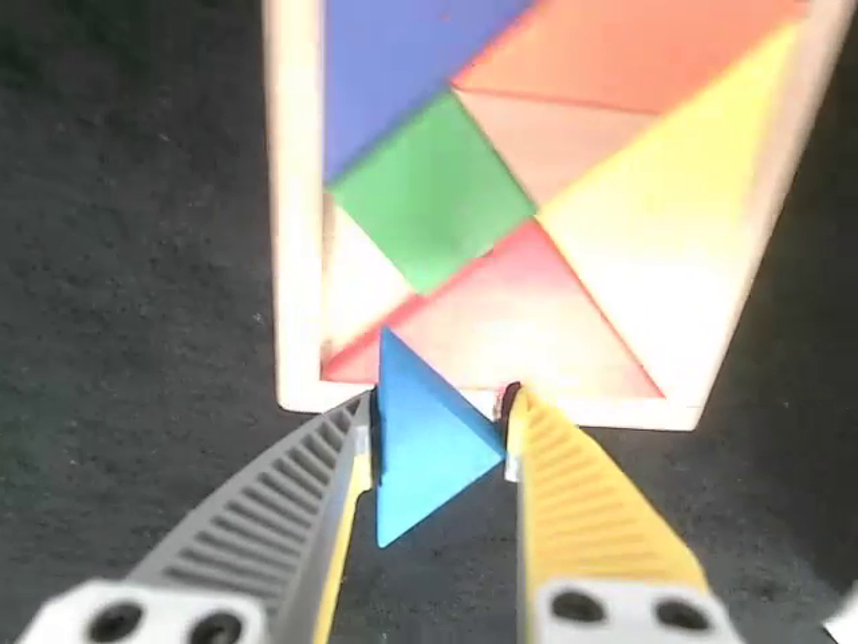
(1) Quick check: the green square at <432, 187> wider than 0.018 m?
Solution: Yes.
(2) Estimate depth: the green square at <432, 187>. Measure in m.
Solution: 0.145
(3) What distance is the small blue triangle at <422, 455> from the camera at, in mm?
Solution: 124
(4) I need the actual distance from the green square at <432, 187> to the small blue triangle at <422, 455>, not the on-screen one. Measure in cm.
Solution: 6.3
